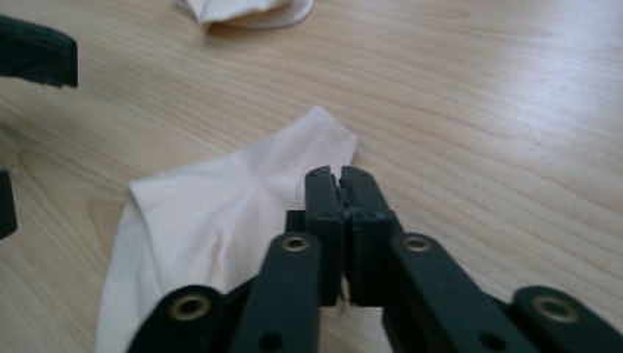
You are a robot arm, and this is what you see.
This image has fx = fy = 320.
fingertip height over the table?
0.022 m
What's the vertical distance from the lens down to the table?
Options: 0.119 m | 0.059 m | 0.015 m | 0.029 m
0.119 m
